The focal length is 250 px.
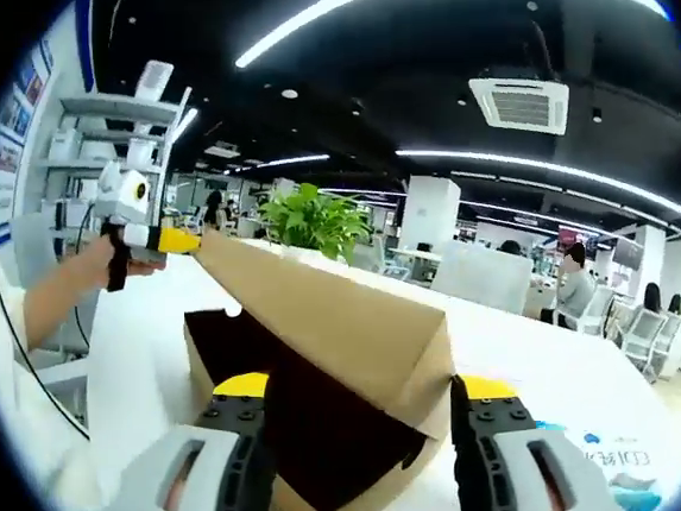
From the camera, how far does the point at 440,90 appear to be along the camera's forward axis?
2.13 m

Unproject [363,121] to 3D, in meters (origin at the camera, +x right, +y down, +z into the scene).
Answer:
(0.310, -1.997, 3.344)

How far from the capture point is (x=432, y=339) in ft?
0.25

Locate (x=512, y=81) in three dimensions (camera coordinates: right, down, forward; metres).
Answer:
(1.397, -1.486, 1.324)

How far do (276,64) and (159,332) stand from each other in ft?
9.76

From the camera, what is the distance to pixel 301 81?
250.3 centimetres

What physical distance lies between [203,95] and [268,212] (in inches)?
137.57

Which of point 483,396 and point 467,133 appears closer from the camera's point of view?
point 483,396

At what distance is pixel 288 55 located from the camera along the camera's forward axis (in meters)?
1.99

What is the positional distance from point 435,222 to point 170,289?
4.90 metres

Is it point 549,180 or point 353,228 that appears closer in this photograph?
point 353,228

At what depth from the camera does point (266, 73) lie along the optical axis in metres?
2.34

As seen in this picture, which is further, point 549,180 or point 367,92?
point 549,180

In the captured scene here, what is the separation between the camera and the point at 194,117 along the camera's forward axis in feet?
10.93

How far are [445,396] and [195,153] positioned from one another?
586.4cm

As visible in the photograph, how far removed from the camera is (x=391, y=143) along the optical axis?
390.2 centimetres

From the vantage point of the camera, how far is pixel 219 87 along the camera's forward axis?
102.35 inches

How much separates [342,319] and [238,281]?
3.42 inches

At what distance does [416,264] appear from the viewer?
148.74 inches

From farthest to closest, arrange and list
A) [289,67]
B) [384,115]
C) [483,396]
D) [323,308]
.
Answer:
[384,115] → [289,67] → [323,308] → [483,396]

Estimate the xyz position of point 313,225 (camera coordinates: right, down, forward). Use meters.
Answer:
(-0.083, -0.092, 0.756)

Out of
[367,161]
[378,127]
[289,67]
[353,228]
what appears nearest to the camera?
[353,228]

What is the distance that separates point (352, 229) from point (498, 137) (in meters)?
3.13
